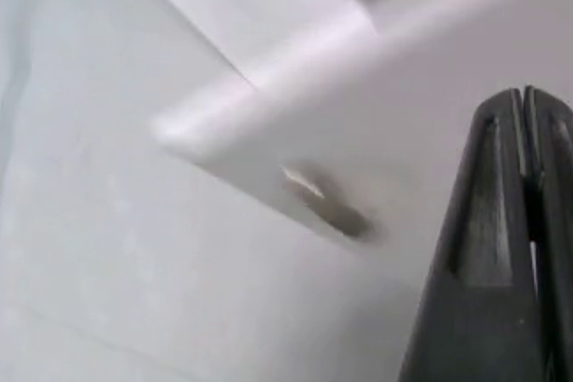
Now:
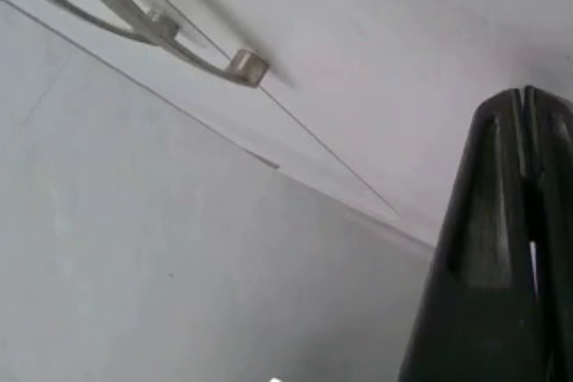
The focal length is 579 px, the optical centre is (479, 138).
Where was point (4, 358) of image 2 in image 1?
[84, 319]
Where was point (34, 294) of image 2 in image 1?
[106, 263]
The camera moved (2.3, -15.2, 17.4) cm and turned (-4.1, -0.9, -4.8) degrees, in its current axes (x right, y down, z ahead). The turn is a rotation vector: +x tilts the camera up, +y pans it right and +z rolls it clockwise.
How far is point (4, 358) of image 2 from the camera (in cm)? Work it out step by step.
Same point in image 1: (84, 319)
Lens distortion: small
Corrected for the turn = (84, 319) rotated by (4.1, 0.9, 4.8) degrees = (92, 241)
Shift in y = 241 - 358 = -117 px
Pixels from centre = 241 - 138 = 103 px
Depth = (focal length * move down - pixels from centre * move ahead) / shift = (579 * (-15.2) - 103 * 17.4) / (-117) = (-8800.8 - 1792.2) / (-117) = -10593 / (-117) = 90.5 cm
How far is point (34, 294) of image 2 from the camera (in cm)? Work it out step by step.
Same point in image 1: (106, 263)
Lens distortion: small
Corrected for the turn = (106, 263) rotated by (4.1, 0.9, 4.8) degrees = (115, 189)
Shift in y = 189 - 294 = -105 px
Pixels from centre = 189 - 138 = 51 px
Depth = (focal length * move down - pixels from centre * move ahead) / shift = (579 * (-15.2) - 51 * 17.4) / (-105) = (-8800.8 - 887.4) / (-105) = -9688.2 / (-105) = 92.3 cm
